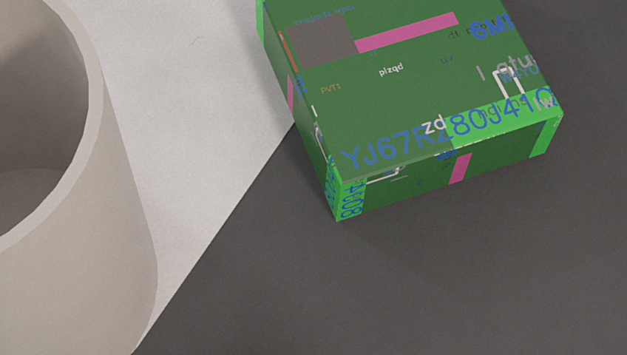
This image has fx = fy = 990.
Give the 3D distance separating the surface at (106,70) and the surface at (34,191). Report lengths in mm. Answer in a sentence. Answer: It's about 51 mm.
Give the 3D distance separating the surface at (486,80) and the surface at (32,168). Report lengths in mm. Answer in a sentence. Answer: It's about 144 mm.
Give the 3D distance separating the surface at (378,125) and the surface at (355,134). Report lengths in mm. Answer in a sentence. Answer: It's about 8 mm.
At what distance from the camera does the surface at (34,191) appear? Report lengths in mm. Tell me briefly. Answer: 309 mm from the camera.
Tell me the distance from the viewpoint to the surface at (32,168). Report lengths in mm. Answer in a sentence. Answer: The depth is 312 mm.
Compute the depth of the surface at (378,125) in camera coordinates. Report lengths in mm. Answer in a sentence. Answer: That's 297 mm.
